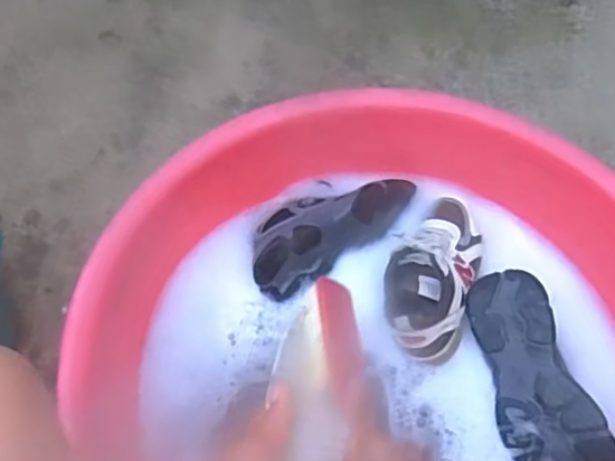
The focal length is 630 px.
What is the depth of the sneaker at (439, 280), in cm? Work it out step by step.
Edge pixels: (455, 198), (410, 357)
True size across the view ~ 21.2 cm
Size in the image = sqrt((455 - 410)**2 + (357 - 198)**2) = 165 px
Depth = focal length * true size / size in the image = 630 * 21.2 / 165 = 80.9 cm
